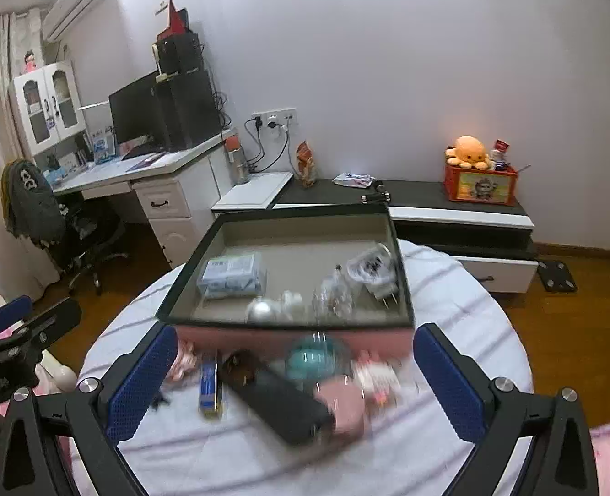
pixel (299, 79) depth estimate: 119.3 cm
depth to pixel (263, 315): 28.9 cm
pixel (82, 338) camera range: 123.6 cm
camera-to-pixel (220, 188) distance: 138.2 cm
pixel (75, 310) distance to camera: 12.8 cm
camera-to-pixel (156, 45) distance: 93.2 cm
pixel (280, 326) distance to camera: 26.5 cm
